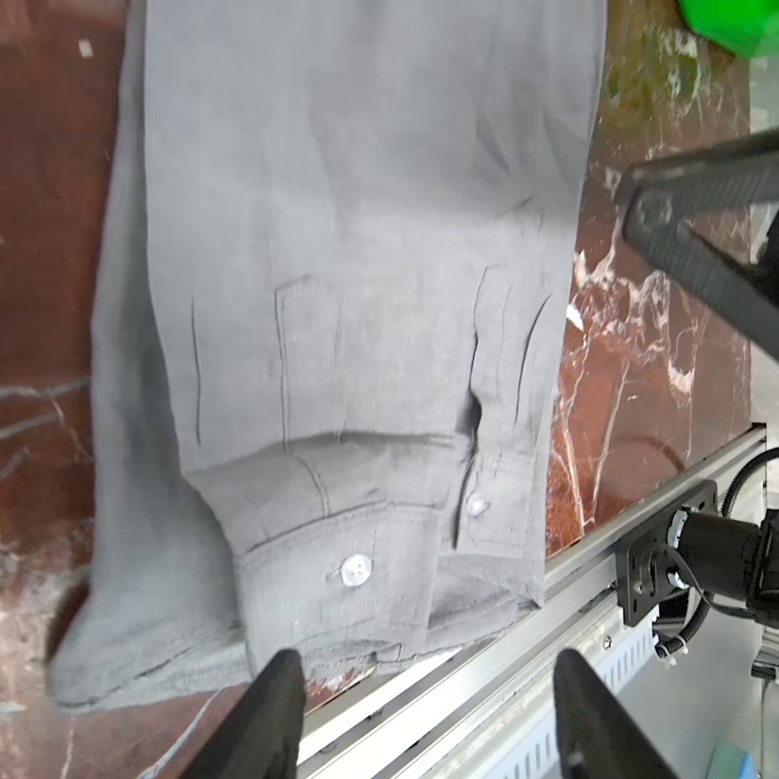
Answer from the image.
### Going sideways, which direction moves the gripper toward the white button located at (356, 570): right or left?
left

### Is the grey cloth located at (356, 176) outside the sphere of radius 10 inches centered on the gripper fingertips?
no

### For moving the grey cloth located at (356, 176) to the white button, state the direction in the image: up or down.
down

